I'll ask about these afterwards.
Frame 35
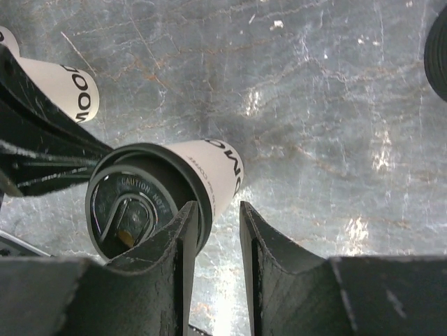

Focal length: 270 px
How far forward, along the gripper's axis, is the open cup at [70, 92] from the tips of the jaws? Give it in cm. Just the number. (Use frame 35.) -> 16.0
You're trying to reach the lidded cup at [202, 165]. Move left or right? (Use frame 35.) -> left
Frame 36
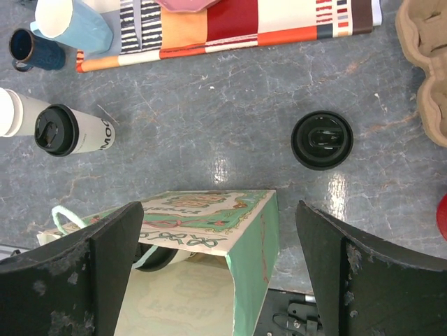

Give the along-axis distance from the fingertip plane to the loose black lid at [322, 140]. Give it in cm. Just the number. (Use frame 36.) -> 20.7
